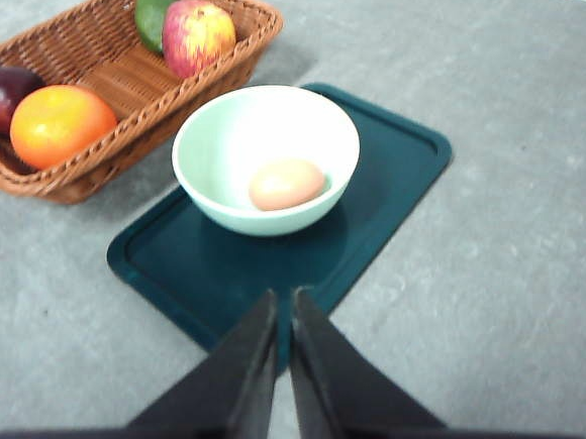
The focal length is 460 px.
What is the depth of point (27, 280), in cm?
33.4
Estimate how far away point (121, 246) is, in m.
0.341
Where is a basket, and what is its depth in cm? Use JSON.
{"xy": [88, 45], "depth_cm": 46.6}
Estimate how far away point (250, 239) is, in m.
0.346
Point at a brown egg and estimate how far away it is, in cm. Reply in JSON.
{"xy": [288, 182], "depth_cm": 32.6}
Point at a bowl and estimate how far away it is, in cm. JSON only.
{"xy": [252, 126], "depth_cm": 37.8}
